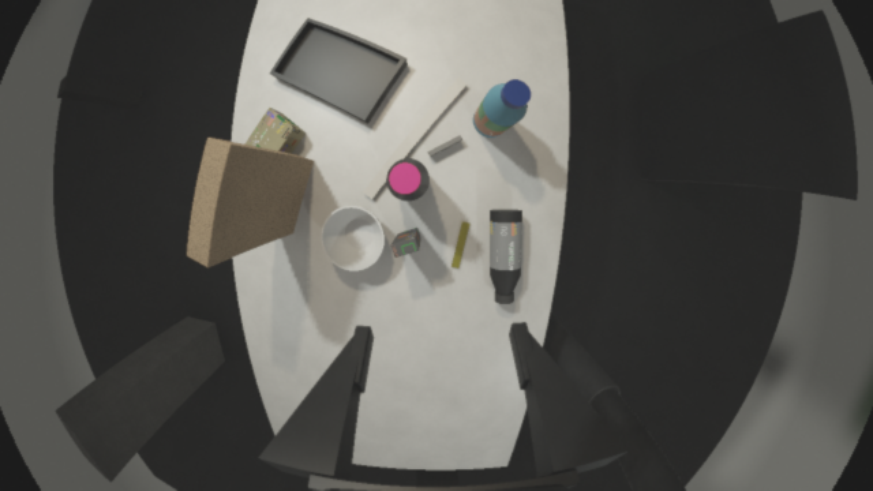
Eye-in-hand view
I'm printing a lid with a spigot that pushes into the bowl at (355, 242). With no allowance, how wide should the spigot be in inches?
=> 3
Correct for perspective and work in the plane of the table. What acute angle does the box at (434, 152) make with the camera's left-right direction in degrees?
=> 29
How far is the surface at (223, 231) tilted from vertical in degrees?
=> 0
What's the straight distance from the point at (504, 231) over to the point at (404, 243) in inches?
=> 5
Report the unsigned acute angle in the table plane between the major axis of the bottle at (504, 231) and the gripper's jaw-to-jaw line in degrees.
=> 90
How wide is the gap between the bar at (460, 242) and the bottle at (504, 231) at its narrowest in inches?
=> 1
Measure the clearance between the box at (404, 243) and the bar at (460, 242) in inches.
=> 2
